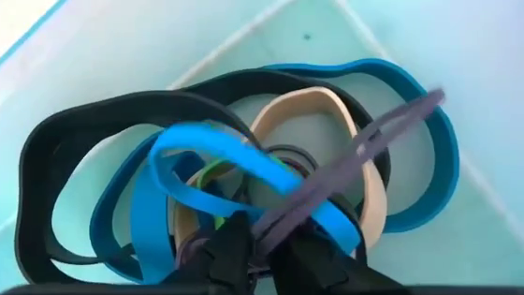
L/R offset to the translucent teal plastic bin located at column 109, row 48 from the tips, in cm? Just about 6.7 centimetres to the left.
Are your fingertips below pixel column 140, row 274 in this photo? No.
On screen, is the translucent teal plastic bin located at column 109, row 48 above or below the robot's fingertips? The translucent teal plastic bin located at column 109, row 48 appears above the robot's fingertips in the shot.
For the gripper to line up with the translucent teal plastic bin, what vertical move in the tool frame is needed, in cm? You need 6.0 centimetres up.
